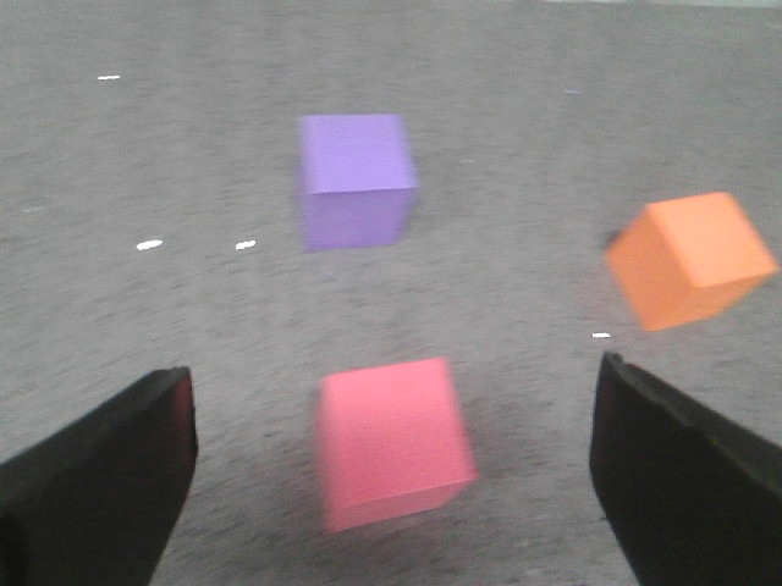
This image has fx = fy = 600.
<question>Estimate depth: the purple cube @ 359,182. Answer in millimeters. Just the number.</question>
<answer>347</answer>
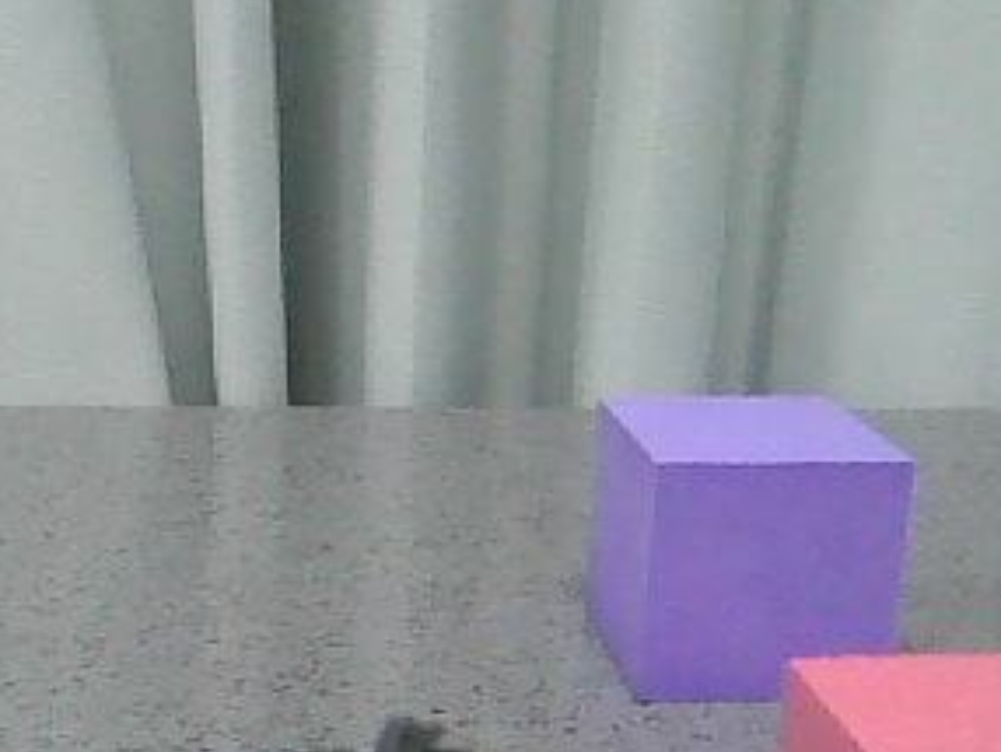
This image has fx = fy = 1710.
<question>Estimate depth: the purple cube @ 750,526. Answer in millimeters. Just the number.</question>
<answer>396</answer>
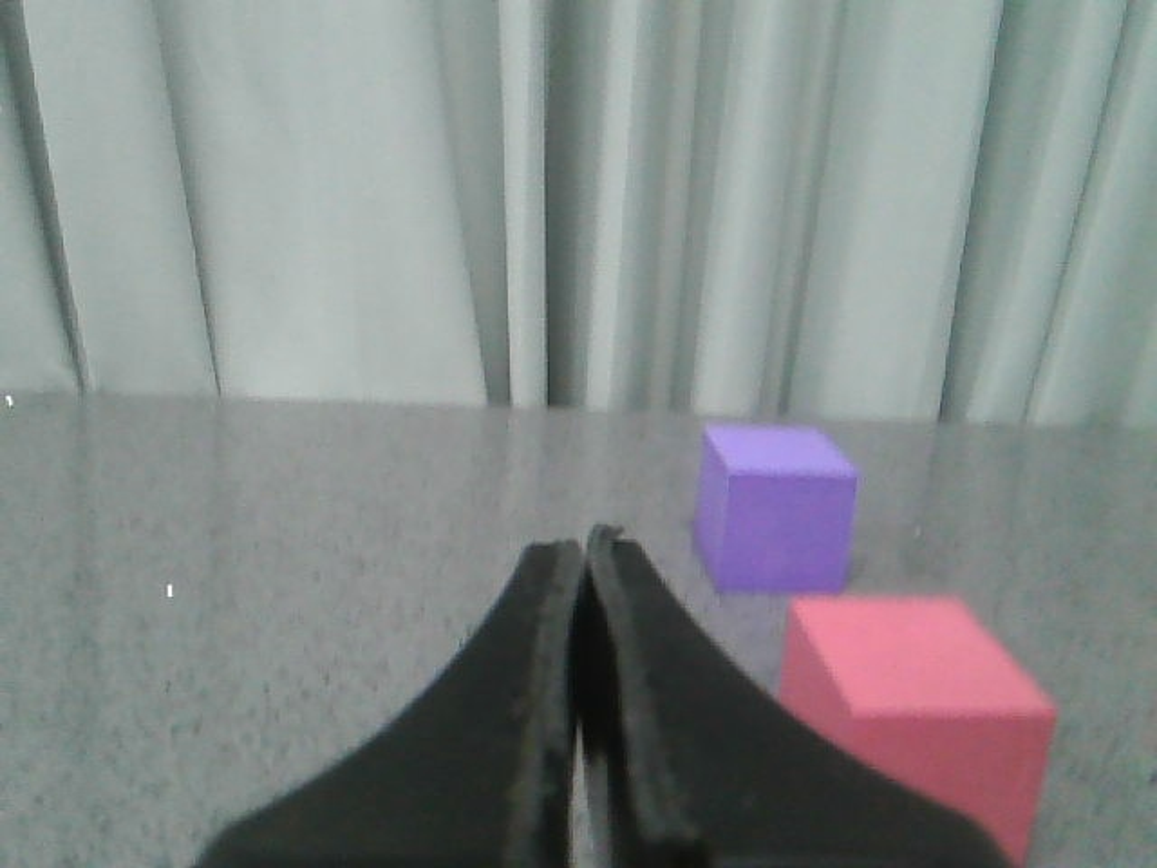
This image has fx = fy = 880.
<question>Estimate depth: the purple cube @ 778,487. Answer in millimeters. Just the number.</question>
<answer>408</answer>
